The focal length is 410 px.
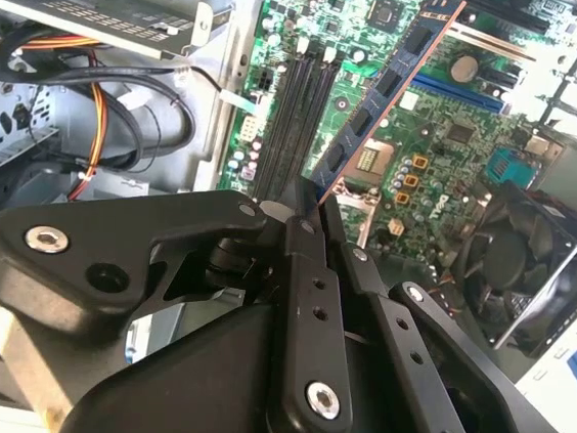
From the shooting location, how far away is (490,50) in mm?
296

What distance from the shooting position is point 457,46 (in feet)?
1.000

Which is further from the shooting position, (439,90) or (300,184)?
(439,90)

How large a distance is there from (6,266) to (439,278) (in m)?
0.380

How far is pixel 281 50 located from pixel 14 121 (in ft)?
0.673

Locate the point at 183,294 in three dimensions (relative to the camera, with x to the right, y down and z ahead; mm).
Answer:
(-27, 20, 105)

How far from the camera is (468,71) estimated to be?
309 mm

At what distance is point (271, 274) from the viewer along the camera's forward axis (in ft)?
0.358

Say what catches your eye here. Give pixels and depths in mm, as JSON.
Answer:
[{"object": "ram", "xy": [388, 84], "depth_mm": 141}]

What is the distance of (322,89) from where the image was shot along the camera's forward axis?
1.045 ft

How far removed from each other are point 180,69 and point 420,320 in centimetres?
28.2

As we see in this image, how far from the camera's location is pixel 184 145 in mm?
358

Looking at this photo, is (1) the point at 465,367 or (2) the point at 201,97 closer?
(1) the point at 465,367

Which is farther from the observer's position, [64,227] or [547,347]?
[547,347]

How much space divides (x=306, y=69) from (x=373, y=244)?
0.588 ft

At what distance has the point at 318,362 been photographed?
0.070m

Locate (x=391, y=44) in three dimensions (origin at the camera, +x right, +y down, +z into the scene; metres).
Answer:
(0.079, -0.132, 0.307)

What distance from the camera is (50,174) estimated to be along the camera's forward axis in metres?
0.324
